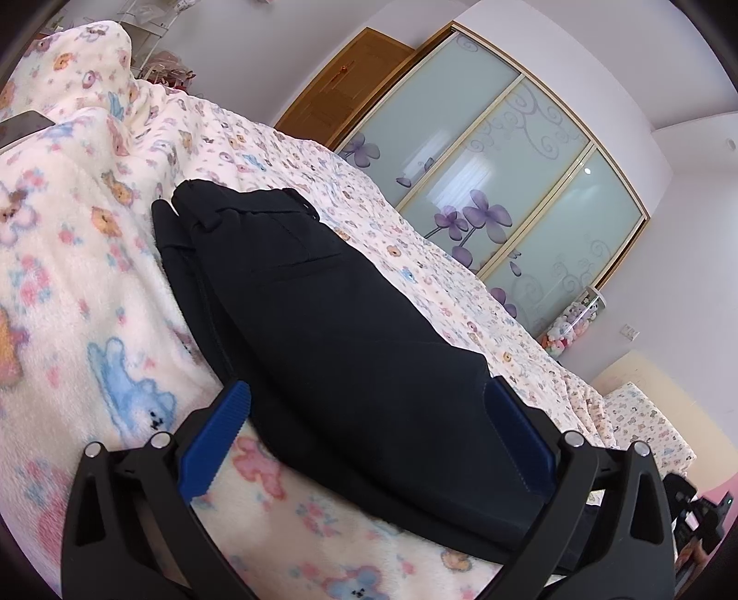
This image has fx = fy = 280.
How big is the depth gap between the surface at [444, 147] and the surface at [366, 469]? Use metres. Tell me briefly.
My estimate is 1.84 m.
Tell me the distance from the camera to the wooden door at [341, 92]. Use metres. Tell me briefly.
2.38 m, roughly.
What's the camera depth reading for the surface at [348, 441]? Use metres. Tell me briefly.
Roughly 0.12 m from the viewpoint.
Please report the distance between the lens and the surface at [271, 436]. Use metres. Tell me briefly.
Approximately 0.11 m.
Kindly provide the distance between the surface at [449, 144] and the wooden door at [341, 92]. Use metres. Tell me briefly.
Just about 1.40 m.
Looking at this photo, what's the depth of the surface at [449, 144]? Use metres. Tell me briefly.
1.94 m or so.
